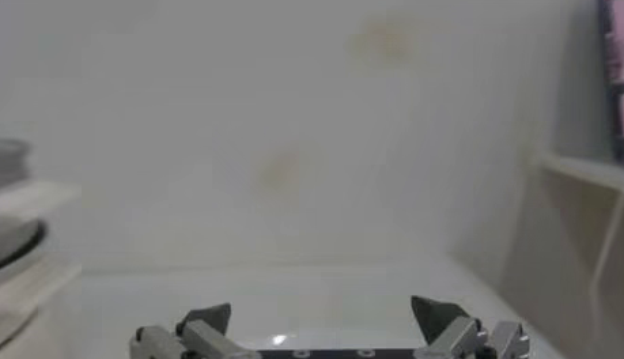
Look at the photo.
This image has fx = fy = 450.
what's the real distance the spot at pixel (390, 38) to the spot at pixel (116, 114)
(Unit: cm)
Best guess: 39.3 cm.
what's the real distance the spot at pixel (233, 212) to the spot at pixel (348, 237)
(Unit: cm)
Best guess: 17.8 cm.
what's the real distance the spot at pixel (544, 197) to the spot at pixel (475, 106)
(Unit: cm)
Best guess: 18.9 cm.
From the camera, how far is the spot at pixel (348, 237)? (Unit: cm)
Roughly 68.1 cm from the viewpoint.
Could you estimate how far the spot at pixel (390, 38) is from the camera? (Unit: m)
The camera is 0.637 m from the spot at pixel (390, 38).
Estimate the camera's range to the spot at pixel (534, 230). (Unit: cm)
Depth: 71.6 cm.
